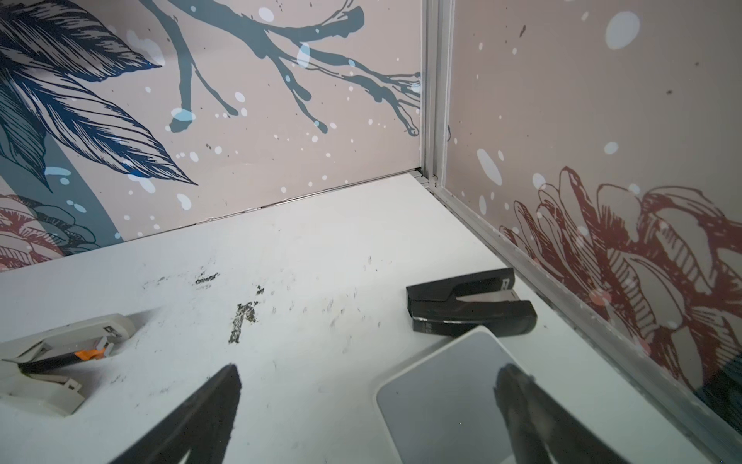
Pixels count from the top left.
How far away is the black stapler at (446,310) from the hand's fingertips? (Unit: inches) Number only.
5.6
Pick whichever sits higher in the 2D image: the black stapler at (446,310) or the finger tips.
the black stapler at (446,310)
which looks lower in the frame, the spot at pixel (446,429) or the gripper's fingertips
the spot at pixel (446,429)
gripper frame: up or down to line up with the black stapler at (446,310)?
down
